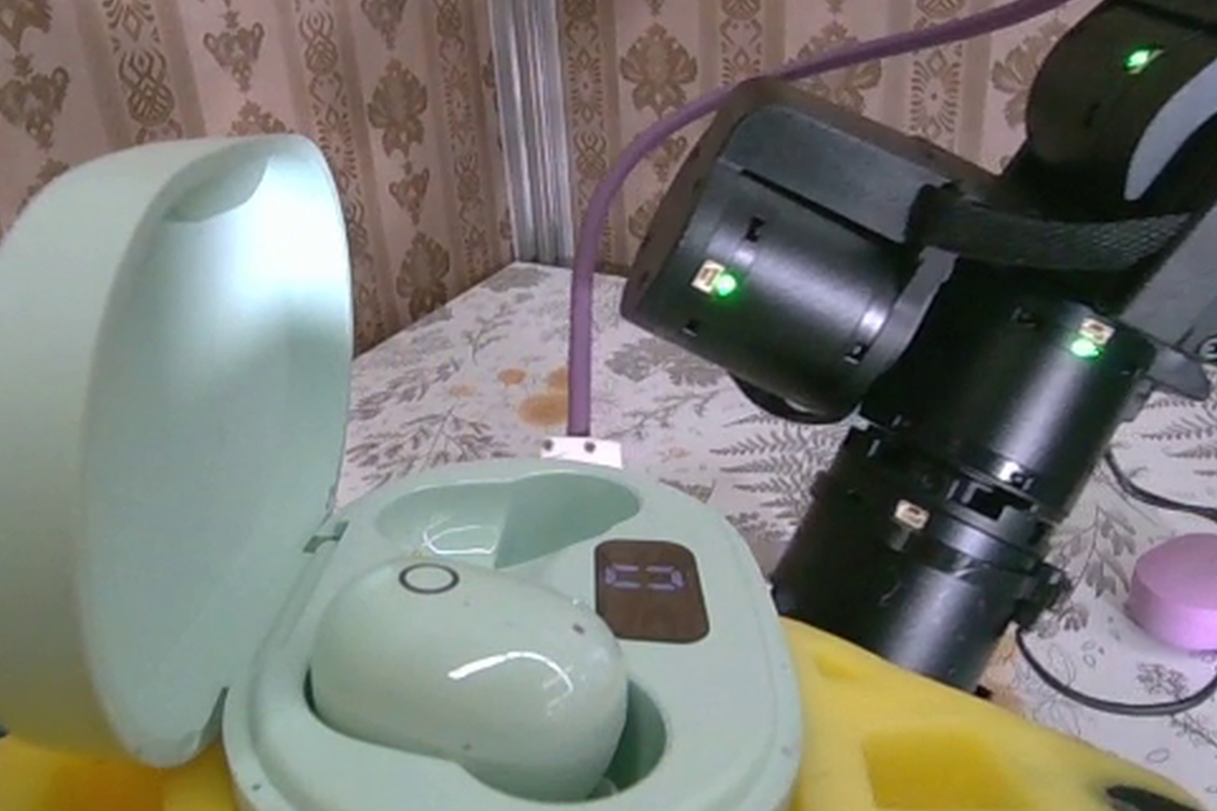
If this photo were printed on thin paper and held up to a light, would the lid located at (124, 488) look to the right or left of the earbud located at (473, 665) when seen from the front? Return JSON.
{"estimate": "left"}
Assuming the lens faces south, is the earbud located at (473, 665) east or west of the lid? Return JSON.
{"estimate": "west"}
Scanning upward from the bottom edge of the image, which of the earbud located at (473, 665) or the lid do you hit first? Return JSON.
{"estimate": "the earbud"}
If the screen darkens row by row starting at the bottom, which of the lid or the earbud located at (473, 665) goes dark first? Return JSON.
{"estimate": "the earbud"}
